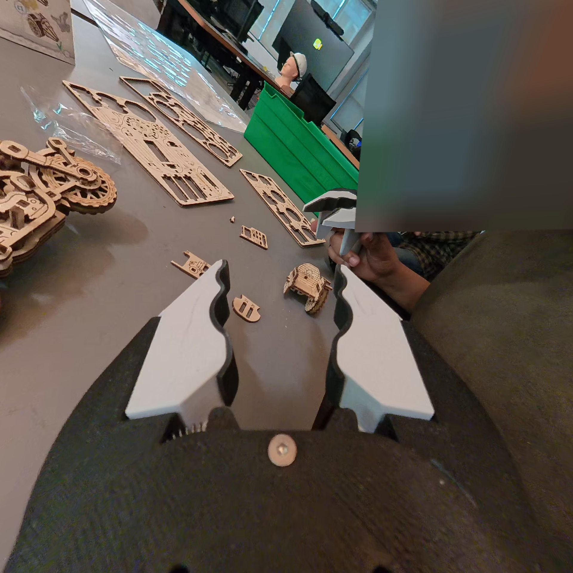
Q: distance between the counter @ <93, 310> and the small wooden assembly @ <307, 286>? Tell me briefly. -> About 181 millimetres, straight-line.
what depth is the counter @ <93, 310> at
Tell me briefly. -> 133 millimetres, roughly.
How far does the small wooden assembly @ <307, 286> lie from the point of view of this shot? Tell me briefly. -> Estimated at 259 millimetres.
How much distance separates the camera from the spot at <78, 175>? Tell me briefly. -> Around 131 millimetres.
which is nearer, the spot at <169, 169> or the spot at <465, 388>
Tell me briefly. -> The spot at <465, 388> is closer to the camera.
